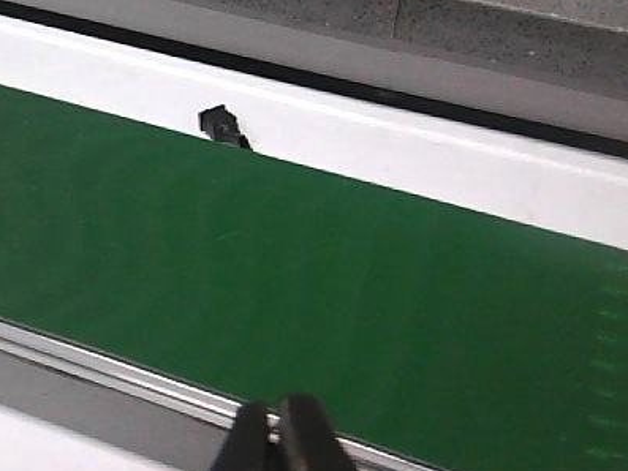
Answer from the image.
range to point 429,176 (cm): 52.2
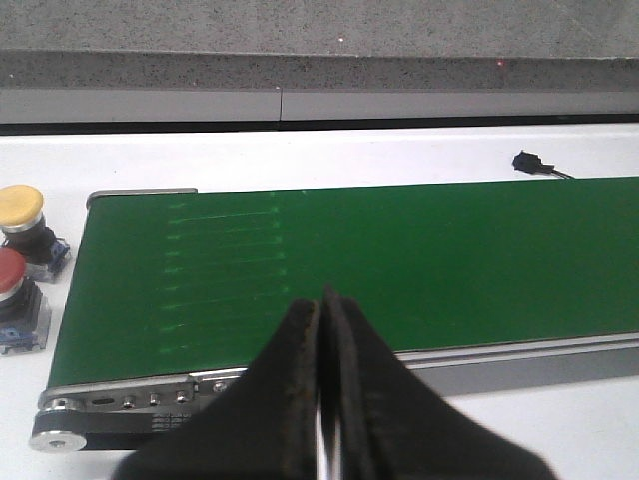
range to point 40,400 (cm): 26.6
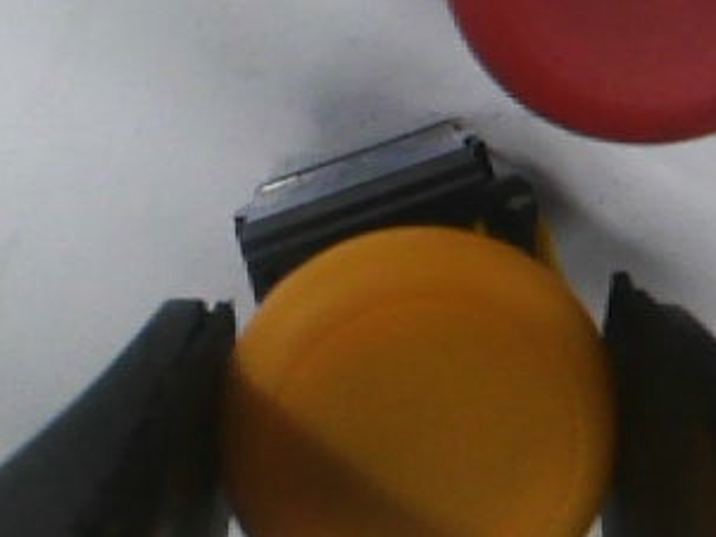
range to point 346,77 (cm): 17.8
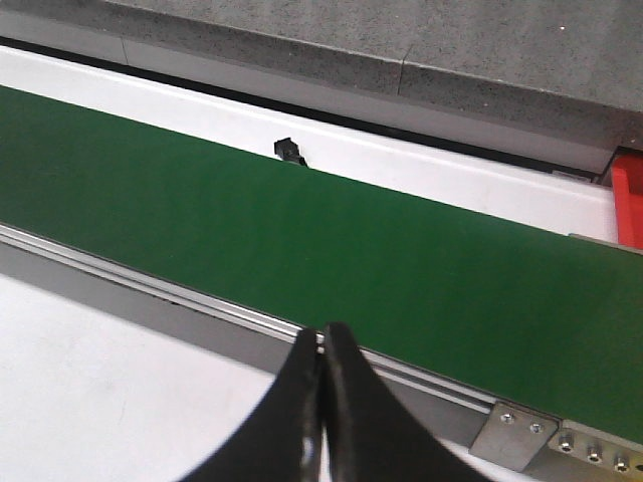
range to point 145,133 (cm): 44.2
